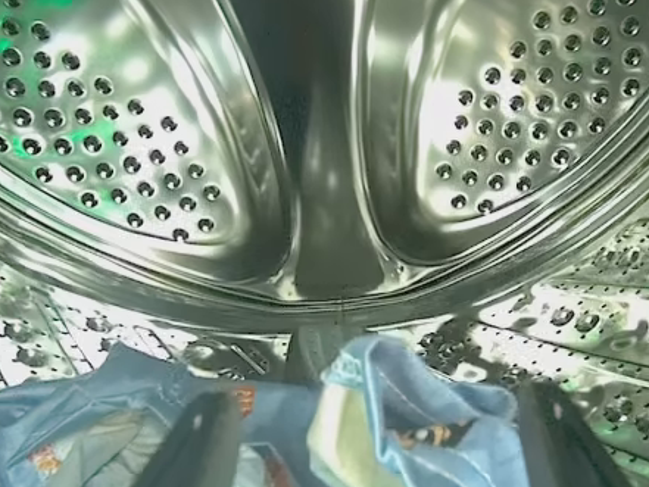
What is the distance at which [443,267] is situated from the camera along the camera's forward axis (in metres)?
0.416

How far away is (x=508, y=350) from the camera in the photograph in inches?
14.55

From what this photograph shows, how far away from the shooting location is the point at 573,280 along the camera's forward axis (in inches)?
14.59

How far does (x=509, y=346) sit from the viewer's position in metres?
0.371

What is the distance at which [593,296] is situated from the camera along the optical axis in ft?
1.155

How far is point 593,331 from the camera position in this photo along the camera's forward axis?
0.338 metres
